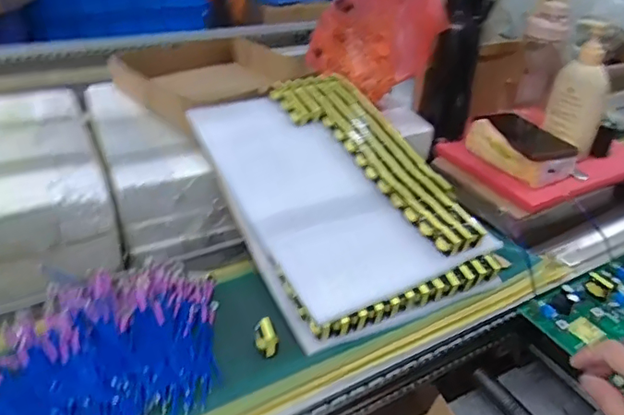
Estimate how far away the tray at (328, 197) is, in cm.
59.8
